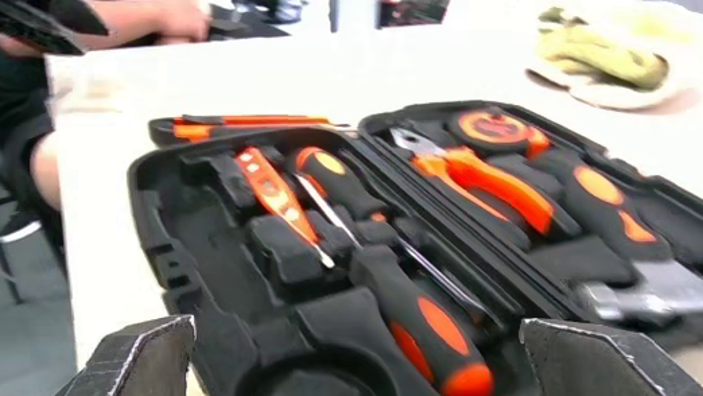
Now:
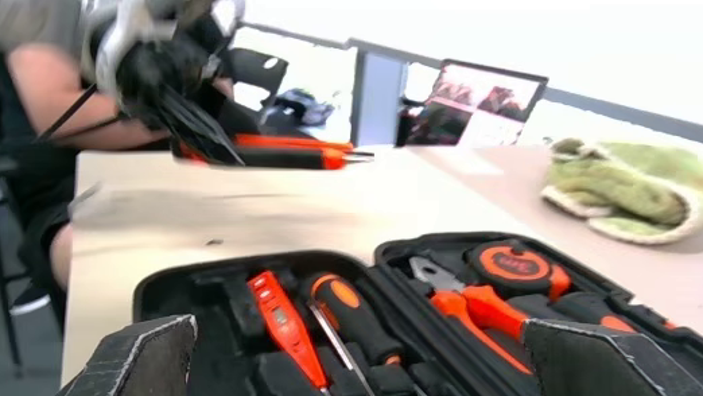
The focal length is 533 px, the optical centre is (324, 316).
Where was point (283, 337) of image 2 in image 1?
[273, 203]
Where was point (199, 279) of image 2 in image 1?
[188, 159]
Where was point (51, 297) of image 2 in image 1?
[42, 221]
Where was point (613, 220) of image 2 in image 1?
[595, 87]
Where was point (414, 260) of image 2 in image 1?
[396, 131]
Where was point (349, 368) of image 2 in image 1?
[337, 226]
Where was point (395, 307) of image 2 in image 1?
[378, 172]
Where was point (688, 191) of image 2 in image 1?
[670, 52]
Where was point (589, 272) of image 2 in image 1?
[566, 132]
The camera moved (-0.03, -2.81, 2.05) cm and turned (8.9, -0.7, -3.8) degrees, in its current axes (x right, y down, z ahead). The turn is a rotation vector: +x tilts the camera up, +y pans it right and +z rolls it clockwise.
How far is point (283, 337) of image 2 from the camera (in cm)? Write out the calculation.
Same point in image 1: (273, 203)
Lens distortion: small
With the camera's turn undone = (273, 203) rotated by (-8.9, 0.7, 3.8) degrees = (285, 285)
Parallax in y = 285 - 337 = -52 px
Pixels from centre = 285 - 316 = -31 px
Depth = (focal length * move down - pixels from centre * move ahead) / parallax = (533 * (-2.81) - (-31) * 2.05) / (-52) = (-1497.73 - (-63.55)) / (-52) = -1434.18 / (-52) = 27.6 cm
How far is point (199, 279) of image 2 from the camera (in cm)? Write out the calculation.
Same point in image 1: (188, 159)
Lens distortion: small
With the camera's turn undone = (188, 159) rotated by (-8.9, 0.7, 3.8) degrees = (207, 238)
Parallax in y = 238 - 279 = -41 px
Pixels from centre = 238 - 316 = -78 px
Depth = (focal length * move down - pixels from centre * move ahead) / parallax = (533 * (-2.81) - (-78) * 2.05) / (-41) = (-1497.73 - (-159.9)) / (-41) = -1337.83 / (-41) = 32.6 cm
